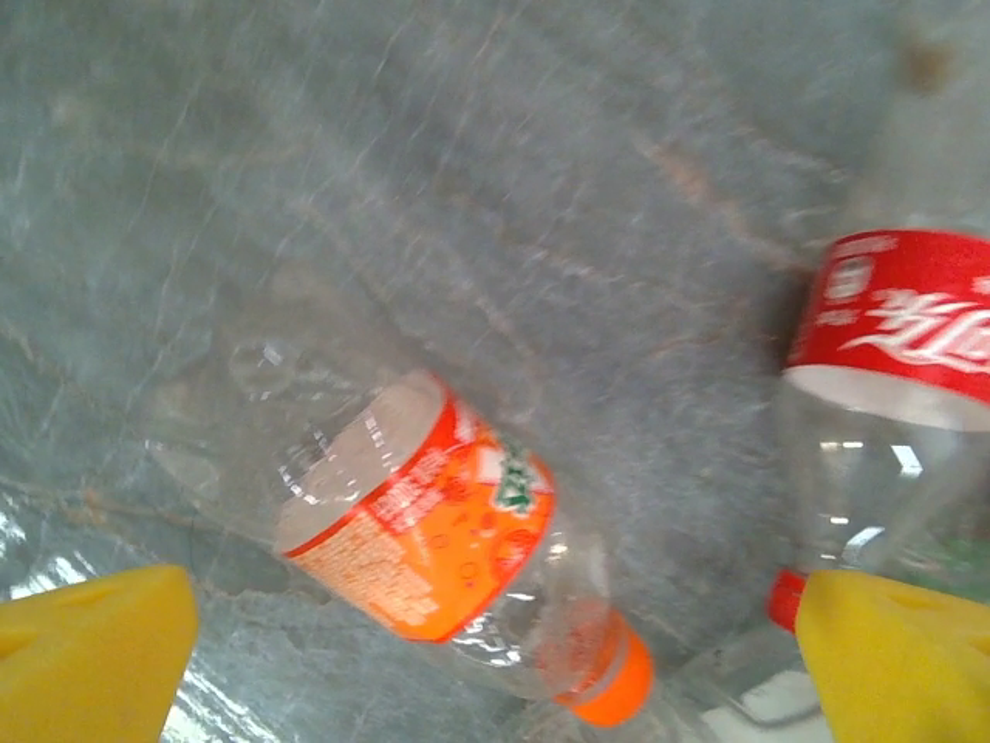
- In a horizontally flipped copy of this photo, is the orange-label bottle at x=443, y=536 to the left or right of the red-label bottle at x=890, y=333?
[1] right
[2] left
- 1
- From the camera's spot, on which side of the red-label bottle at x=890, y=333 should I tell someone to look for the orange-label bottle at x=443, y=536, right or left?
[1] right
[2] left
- 2
